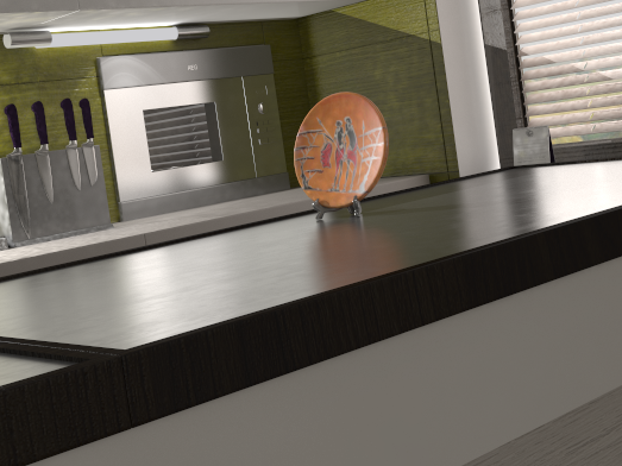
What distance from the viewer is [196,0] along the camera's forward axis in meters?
2.72

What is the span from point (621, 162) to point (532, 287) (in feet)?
3.16

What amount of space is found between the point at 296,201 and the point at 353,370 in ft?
6.14

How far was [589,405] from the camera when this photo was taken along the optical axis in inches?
62.1

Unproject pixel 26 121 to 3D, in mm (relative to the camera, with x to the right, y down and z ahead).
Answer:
(-752, -294, 2729)

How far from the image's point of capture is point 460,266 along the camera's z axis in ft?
3.39

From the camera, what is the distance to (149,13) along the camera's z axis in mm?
2729

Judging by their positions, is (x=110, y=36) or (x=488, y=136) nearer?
(x=110, y=36)

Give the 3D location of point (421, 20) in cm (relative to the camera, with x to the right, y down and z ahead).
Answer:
(32, -62, 311)

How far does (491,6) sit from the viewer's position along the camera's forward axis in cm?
313

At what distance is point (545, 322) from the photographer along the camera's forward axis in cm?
114

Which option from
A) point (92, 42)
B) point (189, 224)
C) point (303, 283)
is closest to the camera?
point (303, 283)

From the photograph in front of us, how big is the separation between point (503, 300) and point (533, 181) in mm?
791

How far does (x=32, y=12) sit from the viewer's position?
7.81ft

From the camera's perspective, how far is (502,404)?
42.5 inches

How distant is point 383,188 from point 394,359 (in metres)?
2.08

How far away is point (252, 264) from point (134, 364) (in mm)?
460

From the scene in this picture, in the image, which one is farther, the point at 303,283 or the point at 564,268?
the point at 564,268

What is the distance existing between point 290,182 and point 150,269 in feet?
6.98

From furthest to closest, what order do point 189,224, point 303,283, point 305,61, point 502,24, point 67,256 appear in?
point 305,61
point 502,24
point 189,224
point 67,256
point 303,283

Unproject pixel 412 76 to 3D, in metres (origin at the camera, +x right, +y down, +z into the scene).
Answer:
(0.30, -0.47, 3.17)

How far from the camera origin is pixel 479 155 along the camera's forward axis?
319 cm
